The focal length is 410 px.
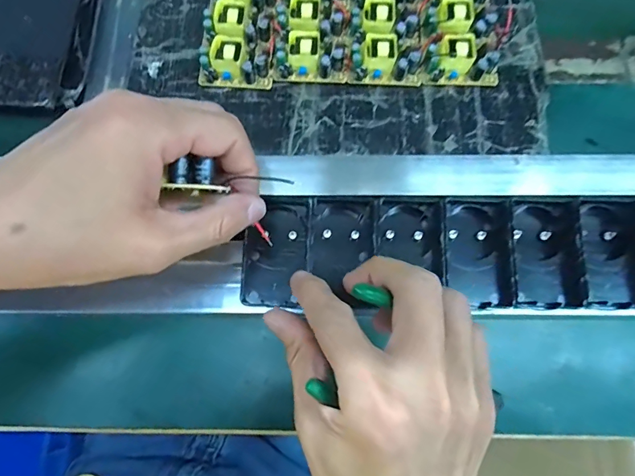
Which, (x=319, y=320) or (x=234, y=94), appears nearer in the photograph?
(x=319, y=320)

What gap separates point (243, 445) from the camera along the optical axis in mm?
402

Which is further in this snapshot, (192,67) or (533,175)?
(192,67)

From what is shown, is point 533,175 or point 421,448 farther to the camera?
point 533,175

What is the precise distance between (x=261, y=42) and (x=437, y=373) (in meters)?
0.312

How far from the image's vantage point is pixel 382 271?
212mm

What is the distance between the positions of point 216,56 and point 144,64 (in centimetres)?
7.0

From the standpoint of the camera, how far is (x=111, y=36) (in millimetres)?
376

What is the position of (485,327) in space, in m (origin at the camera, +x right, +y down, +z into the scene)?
(0.131, 0.070, 0.329)

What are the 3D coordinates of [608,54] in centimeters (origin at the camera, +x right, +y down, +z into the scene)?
(26.5, -16.8, 39.1)

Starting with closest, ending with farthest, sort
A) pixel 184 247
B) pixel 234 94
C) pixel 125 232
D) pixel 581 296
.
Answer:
pixel 125 232, pixel 184 247, pixel 581 296, pixel 234 94

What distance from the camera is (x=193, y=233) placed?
195 mm

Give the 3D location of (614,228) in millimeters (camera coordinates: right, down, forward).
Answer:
(198, -7, 287)

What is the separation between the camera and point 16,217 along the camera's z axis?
155 mm

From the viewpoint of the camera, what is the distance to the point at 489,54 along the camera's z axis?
13.72 inches

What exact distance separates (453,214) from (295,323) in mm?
135

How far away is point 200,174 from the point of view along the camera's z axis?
0.207 metres

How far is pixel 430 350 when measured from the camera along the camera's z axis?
0.595 feet

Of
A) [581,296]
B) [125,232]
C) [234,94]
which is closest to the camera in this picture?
[125,232]

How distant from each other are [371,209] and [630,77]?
11.61 inches

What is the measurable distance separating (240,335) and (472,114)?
0.270 meters

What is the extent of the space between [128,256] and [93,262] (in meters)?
0.014

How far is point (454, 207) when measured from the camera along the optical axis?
28.2 cm
